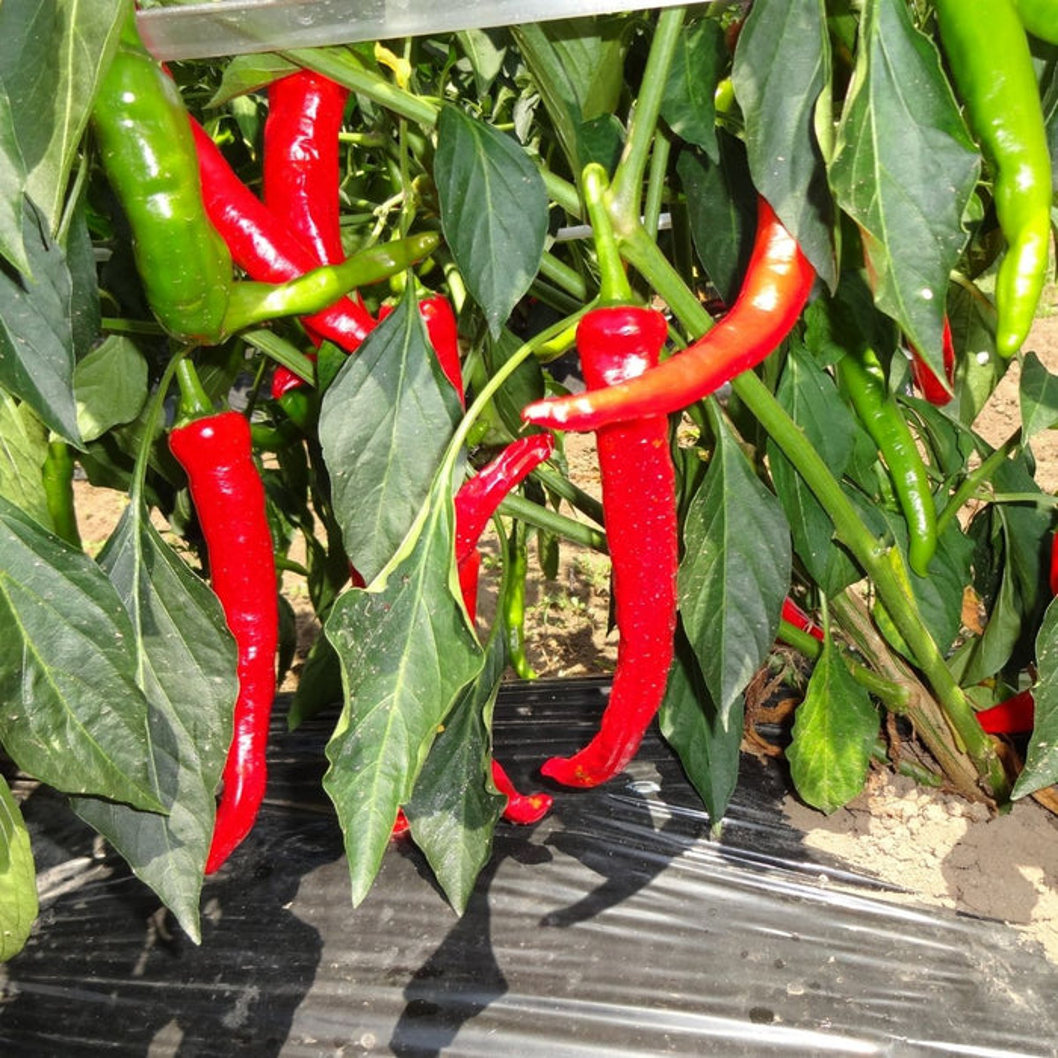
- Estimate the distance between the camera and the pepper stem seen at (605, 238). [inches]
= 17.7
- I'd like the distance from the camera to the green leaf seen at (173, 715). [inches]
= 18.8
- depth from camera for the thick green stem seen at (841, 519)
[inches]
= 21.2
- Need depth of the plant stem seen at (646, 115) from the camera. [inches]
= 17.3
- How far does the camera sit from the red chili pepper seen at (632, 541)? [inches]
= 19.4
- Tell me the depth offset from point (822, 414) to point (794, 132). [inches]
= -4.7
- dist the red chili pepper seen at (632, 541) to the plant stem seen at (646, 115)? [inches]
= 5.1
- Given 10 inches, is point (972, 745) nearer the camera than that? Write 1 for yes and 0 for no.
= 0
